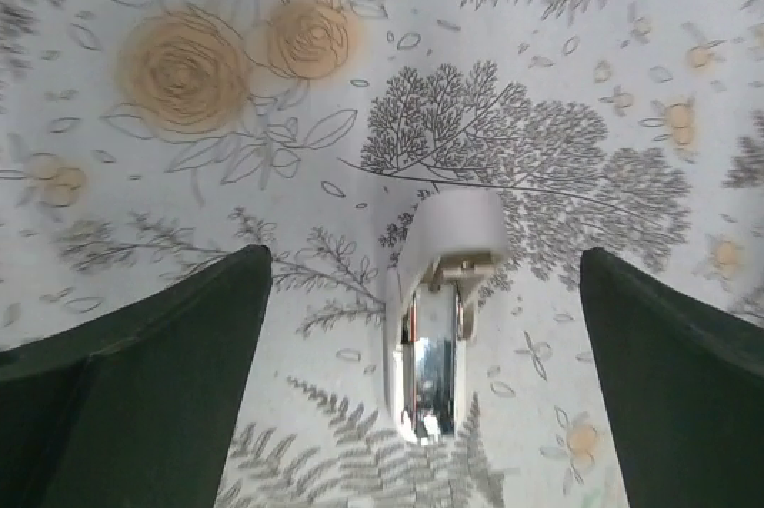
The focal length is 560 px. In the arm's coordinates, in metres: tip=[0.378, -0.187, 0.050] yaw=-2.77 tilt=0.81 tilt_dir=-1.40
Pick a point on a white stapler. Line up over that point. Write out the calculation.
White stapler: pixel (456, 246)
Spot straight below the gripper: (421, 259)
Offset right in the picture ≈ 0.004 m
Offset up in the picture ≈ 0.007 m
Picture right, in the arm's axes = (cos(yaw), sin(yaw)) = (cos(-2.77), sin(-2.77)) = (-0.932, -0.363)
Picture up, in the arm's axes = (-sin(yaw), cos(yaw)) = (0.363, -0.932)
Move = offset right * picture right + offset up * picture up = 0.004 * (-0.932, -0.363) + 0.007 * (0.363, -0.932) = (-0.001, -0.008) m
Target = tip + move = (0.378, -0.187) + (-0.001, -0.008) = (0.377, -0.195) m
Distance to move = sqrt((-0.001)^2 + (-0.008)^2) = 0.008 m
Lined up before moving (within 0.02 m)? 0.008 < 0.02, so yes
